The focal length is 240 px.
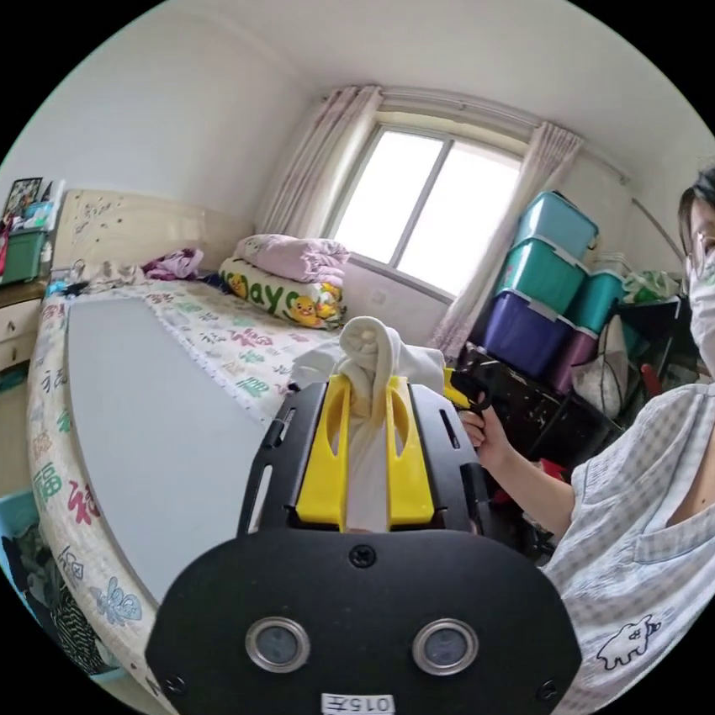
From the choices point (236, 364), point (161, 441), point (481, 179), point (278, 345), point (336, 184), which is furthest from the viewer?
point (336, 184)

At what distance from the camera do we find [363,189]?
2136 mm

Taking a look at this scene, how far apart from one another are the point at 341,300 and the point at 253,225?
153.2 cm

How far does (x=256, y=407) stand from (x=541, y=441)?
4.460 ft

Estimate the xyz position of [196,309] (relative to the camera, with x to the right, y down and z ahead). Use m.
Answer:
(-0.995, -0.309, 1.253)

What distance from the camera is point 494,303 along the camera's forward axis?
141.5cm

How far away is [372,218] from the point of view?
217.5cm

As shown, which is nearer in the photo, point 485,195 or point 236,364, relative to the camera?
point 236,364

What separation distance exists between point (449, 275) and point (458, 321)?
2.052 ft

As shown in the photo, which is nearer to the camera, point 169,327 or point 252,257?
point 169,327

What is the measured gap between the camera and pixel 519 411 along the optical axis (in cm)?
108.9

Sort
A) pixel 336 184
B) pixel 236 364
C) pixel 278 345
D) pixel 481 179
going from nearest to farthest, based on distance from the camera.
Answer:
pixel 236 364, pixel 278 345, pixel 481 179, pixel 336 184

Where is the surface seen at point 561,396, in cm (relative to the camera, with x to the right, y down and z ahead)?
(110.7, 19.7, 97.4)

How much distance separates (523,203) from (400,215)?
45.22 inches

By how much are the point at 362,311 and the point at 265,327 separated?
93.9 centimetres

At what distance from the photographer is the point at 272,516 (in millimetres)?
56

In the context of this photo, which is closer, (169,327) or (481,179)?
(169,327)

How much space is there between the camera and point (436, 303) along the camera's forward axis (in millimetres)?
1877

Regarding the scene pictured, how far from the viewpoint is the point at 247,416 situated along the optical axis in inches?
25.28

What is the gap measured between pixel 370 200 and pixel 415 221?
556mm

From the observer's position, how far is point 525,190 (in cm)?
122.3

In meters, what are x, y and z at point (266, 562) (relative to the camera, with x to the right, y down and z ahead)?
(-0.023, 0.048, 0.041)

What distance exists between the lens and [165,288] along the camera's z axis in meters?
1.36
